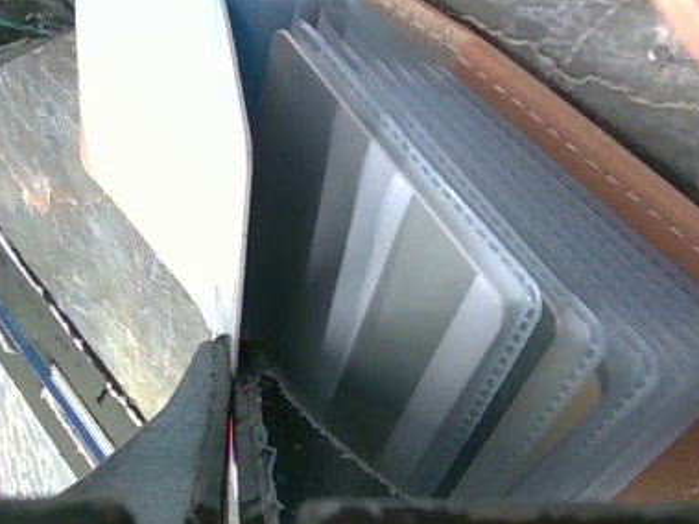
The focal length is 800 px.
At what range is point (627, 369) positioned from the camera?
0.08m

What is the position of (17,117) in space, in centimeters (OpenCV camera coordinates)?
(-11.1, -4.9, 25.5)

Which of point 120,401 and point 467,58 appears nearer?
point 467,58

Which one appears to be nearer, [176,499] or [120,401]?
[176,499]

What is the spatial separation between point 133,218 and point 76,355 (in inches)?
5.35

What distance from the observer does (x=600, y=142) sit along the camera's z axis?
96 mm

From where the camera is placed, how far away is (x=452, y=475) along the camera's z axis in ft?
0.35

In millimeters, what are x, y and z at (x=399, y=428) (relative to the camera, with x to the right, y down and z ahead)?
(7, 23, 112)

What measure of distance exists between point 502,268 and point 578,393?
0.61 inches

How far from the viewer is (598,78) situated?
9.6cm

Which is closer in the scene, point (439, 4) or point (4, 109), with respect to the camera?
point (439, 4)

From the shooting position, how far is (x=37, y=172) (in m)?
0.26

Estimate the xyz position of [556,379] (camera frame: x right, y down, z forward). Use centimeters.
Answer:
(2.2, 1.3, 8.9)

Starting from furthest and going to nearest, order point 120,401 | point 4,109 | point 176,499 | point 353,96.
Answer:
1. point 120,401
2. point 4,109
3. point 353,96
4. point 176,499

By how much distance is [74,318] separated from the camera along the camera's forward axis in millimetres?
293

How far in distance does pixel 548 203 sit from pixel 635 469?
0.106ft

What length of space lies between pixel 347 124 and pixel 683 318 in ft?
0.14

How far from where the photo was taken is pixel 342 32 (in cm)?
11.1

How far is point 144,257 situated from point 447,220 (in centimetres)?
14.0

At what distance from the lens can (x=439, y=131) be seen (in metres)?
0.10

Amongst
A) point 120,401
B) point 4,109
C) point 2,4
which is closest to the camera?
point 2,4

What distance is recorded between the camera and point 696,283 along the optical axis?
90mm

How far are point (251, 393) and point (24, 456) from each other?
1.412ft
